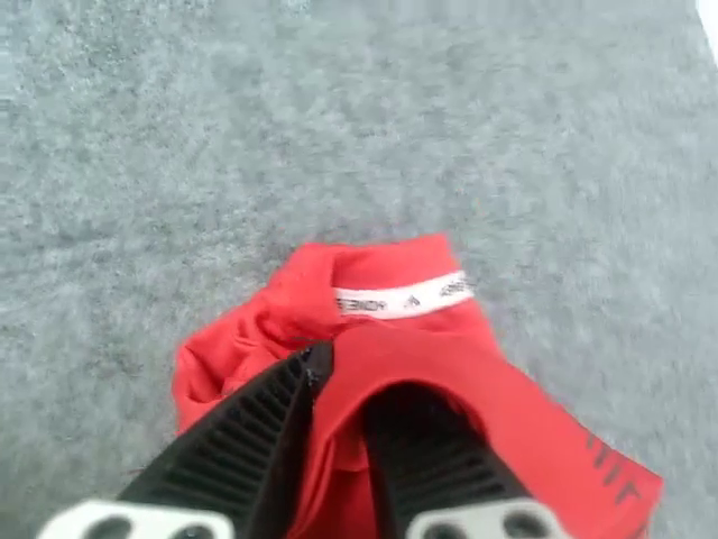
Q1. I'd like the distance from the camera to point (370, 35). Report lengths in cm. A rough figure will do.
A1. 22 centimeters

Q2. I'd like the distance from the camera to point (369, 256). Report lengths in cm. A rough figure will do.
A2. 17 centimeters

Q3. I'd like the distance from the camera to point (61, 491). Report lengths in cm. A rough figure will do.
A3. 15 centimeters

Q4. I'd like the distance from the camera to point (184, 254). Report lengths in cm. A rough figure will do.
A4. 18 centimeters

